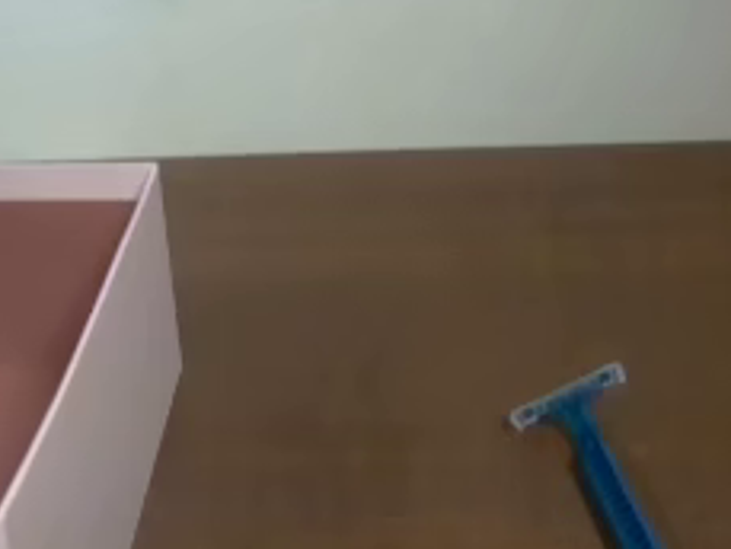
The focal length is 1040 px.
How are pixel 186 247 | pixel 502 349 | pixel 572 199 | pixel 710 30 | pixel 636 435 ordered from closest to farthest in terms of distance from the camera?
pixel 636 435
pixel 502 349
pixel 186 247
pixel 572 199
pixel 710 30

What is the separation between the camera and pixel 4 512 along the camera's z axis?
0.716 feet

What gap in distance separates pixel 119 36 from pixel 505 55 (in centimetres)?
22.4

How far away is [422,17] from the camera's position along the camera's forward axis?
0.594 metres

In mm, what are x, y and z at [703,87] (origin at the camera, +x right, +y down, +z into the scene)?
(198, -110, 626)

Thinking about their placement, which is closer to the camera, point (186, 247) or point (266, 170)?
point (186, 247)

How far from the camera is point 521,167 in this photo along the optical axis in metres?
0.605

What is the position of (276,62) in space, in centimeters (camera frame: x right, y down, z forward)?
(-5.3, -12.4, 60.3)

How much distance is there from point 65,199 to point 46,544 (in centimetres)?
16.2

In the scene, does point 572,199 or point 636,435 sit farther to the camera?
point 572,199

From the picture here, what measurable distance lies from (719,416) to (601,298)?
0.092m

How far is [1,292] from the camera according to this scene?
40.1cm

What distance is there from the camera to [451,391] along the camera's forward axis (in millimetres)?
416

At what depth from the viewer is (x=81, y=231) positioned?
387 millimetres

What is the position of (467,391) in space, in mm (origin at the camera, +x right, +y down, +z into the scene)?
(40, 46, 416)

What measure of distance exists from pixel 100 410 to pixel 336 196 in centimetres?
28.8

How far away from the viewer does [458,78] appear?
615mm

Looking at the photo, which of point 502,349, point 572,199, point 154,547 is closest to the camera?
point 154,547

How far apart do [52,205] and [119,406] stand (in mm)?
96

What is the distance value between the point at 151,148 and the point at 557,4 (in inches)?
9.96

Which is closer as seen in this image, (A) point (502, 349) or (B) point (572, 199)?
(A) point (502, 349)

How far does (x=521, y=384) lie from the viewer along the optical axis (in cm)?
42.1

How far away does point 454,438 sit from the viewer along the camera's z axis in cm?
39.0
